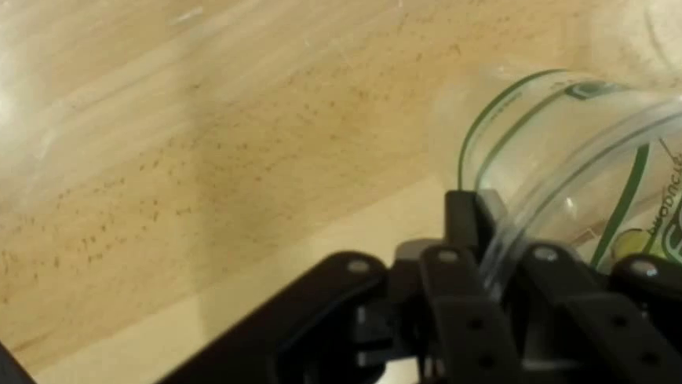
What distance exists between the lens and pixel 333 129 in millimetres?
305

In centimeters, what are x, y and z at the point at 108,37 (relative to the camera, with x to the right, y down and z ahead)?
(-11.3, -7.6, 29.3)

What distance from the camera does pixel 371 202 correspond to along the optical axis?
31.4cm

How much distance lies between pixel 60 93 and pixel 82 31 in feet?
0.109

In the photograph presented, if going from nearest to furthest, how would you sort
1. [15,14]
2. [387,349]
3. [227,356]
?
[227,356] → [387,349] → [15,14]

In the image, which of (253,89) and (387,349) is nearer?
(387,349)

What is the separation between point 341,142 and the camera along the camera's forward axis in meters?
0.307

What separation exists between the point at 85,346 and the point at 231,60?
17.9cm

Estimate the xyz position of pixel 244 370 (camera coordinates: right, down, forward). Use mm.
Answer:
(-15, 28, 90)

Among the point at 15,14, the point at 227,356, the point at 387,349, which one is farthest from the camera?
the point at 15,14

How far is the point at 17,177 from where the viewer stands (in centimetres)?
30.9

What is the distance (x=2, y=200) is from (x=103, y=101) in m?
0.076

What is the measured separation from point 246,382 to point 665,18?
0.302 m

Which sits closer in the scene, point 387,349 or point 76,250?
point 387,349

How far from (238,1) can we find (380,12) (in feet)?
0.229

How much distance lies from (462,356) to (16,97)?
288 millimetres

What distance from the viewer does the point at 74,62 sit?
296 mm

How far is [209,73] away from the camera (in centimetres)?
29.8

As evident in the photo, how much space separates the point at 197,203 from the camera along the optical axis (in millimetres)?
313

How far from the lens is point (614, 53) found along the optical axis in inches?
11.74

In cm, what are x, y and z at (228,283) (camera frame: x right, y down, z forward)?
(-6.2, 5.1, 32.4)

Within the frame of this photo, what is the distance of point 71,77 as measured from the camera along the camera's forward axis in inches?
11.71
